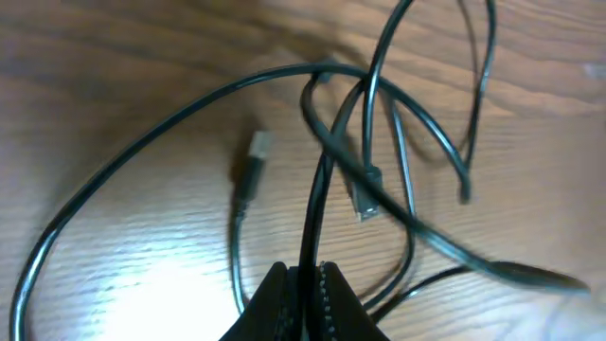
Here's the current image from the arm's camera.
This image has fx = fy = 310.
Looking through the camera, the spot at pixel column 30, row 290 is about 4.7in away.
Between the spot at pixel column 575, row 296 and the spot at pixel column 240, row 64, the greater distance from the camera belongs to the spot at pixel column 575, row 296.
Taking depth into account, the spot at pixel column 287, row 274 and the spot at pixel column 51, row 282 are 4.2in apart.
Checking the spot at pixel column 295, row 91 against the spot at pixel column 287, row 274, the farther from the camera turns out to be the spot at pixel column 295, row 91.
